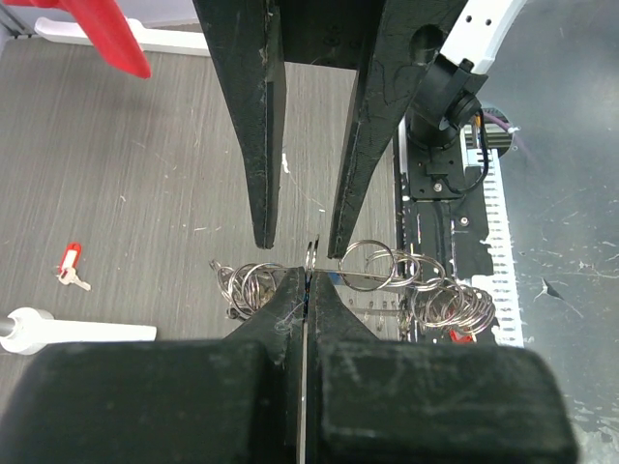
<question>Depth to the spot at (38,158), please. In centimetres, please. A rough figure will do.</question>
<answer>The depth is 60 centimetres.</answer>
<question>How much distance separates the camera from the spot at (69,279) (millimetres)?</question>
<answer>It's about 525 millimetres away.</answer>
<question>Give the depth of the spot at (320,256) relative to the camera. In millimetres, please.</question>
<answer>Looks like 490 millimetres.</answer>
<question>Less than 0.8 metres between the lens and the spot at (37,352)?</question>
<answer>Yes</answer>
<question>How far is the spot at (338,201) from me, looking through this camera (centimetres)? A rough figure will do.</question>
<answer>The spot at (338,201) sits about 13 centimetres away.</answer>
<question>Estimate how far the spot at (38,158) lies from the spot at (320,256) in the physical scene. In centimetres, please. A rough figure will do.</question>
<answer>Around 49 centimetres.</answer>
